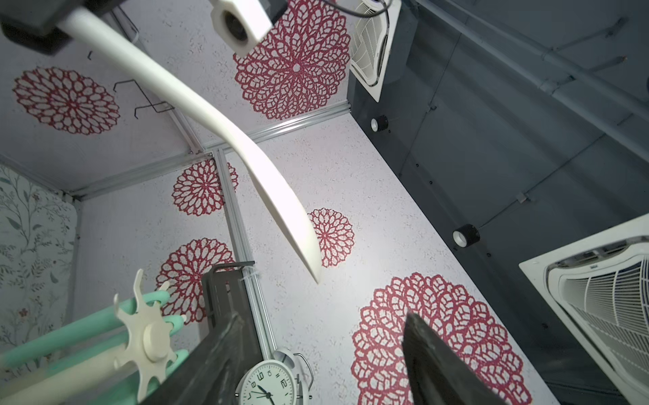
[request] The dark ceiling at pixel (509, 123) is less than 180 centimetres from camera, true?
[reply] no
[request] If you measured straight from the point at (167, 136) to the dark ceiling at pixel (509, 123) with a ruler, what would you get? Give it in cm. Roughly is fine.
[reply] 294 centimetres
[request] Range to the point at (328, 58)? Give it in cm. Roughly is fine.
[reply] 74 centimetres
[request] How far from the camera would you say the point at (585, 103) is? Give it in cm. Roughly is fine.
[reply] 123 centimetres
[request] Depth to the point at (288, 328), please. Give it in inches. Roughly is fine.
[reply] 22 inches
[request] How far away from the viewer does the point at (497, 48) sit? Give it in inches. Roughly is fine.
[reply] 58 inches
